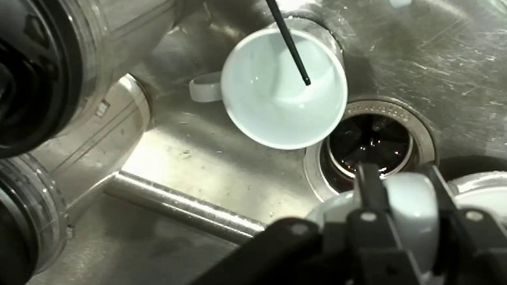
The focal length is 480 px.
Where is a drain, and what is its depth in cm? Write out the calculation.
Position in the image: (379, 136)
Edges: (304, 163), (421, 121)
Span in the image = sqrt((421 - 304)^2 + (163 - 121)^2) = 124 px
Actual span: about 10.8 cm
Depth = focal length * actual span / span in the image = 480 * 10.8 / 124 = 41.8 cm
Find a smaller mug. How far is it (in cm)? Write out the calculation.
Position in the image: (286, 113)
Edges: (241, 41), (320, 140)
Span in the image = sqrt((320 - 241)^2 + (140 - 41)^2) = 127 px
Actual span: about 8.7 cm
Depth = focal length * actual span / span in the image = 480 * 8.7 / 127 = 32.9 cm
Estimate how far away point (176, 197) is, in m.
0.46
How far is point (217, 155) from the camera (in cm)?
44.0
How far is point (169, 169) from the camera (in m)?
0.45
